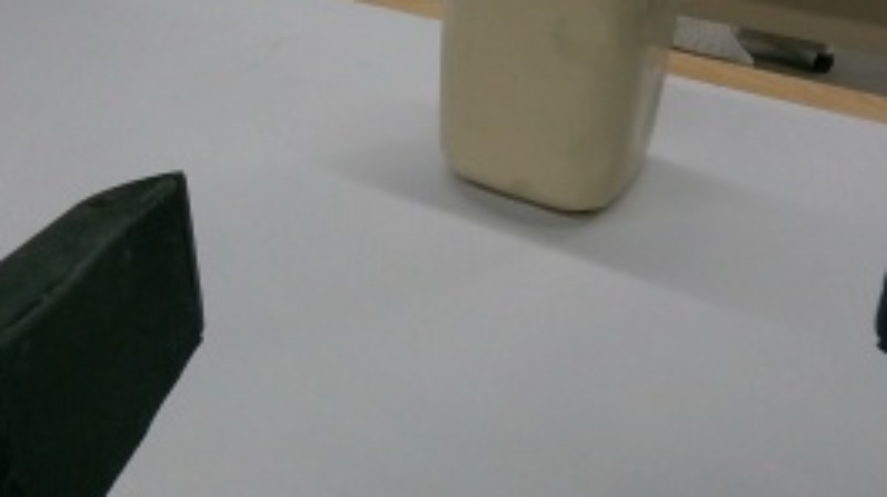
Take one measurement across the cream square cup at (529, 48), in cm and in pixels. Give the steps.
Physical span ≈ 8.9 cm
Edges: (440, 32), (663, 72)
Span in the image = √((663 − 440)² + (72 − 32)²) = 227 px
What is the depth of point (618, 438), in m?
0.20
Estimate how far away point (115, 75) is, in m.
0.40
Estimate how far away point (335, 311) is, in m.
0.24
